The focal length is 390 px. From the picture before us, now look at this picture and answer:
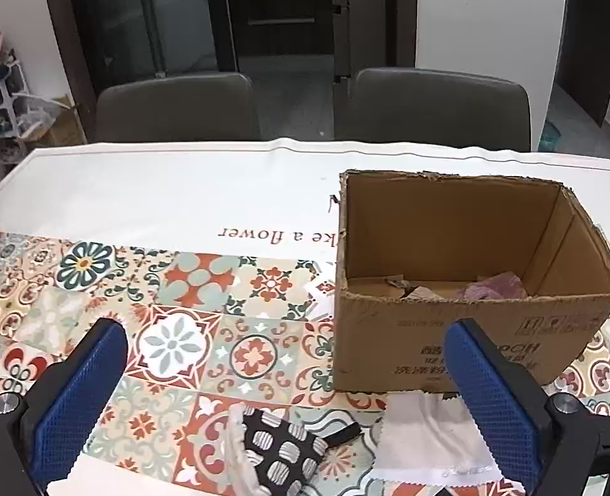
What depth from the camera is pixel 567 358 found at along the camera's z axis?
29.1 centimetres

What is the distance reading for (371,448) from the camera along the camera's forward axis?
12.54 inches

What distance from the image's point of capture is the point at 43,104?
4.833ft

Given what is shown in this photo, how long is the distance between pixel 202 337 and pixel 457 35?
53.51 inches

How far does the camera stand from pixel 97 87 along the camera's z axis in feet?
5.40

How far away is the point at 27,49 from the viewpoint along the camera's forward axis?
1394mm

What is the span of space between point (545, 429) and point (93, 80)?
2.08 meters

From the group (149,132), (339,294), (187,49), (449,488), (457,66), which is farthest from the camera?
(187,49)

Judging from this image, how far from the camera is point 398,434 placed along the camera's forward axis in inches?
12.77

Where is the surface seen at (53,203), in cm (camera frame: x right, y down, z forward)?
(-46.8, -7.4, 61.5)

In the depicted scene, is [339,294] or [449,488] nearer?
[339,294]

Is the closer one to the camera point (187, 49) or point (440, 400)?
point (440, 400)

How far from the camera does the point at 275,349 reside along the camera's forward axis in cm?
40.2

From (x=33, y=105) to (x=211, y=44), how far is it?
953mm

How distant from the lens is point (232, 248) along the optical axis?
20.36 inches

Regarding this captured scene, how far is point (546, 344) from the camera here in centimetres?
27.4

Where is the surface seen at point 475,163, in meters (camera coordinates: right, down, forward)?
(0.307, -0.146, 0.639)

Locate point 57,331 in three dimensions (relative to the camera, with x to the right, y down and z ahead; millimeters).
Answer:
(-311, 114, 415)

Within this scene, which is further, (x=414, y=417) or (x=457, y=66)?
(x=457, y=66)

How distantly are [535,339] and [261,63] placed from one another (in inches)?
136.42

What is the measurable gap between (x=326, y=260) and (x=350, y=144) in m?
0.29

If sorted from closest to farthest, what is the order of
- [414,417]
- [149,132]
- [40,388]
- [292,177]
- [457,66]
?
[40,388] < [414,417] < [292,177] < [149,132] < [457,66]

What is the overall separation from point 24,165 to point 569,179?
1170mm
